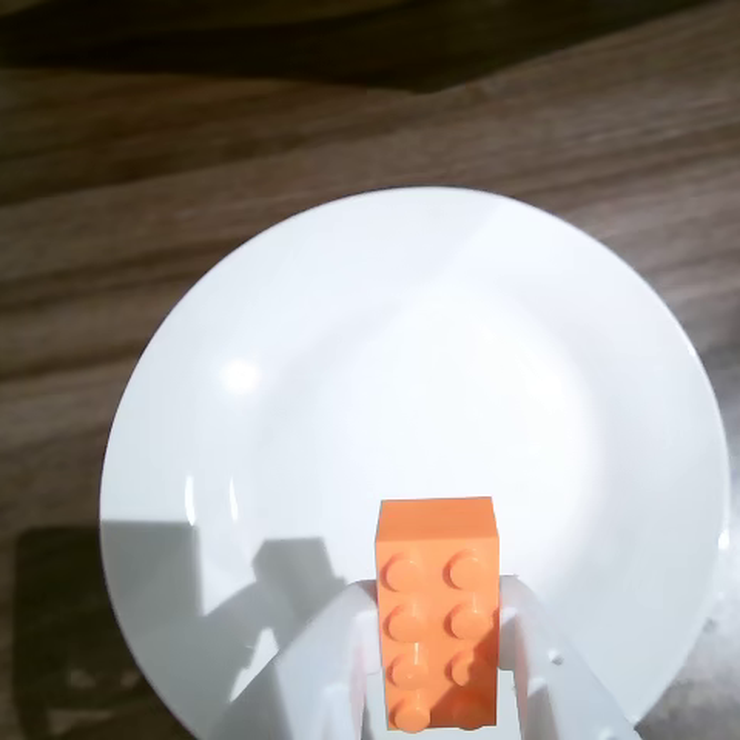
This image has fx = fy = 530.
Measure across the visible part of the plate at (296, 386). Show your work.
Actual size ≈ 16.4 cm
Opposite edges: (106, 461), (727, 451)
Apparent size = √((727 − 106)² + (461 − 451)²) = 621 px
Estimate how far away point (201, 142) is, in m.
0.21
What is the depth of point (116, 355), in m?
0.18
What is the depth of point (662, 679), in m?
0.12
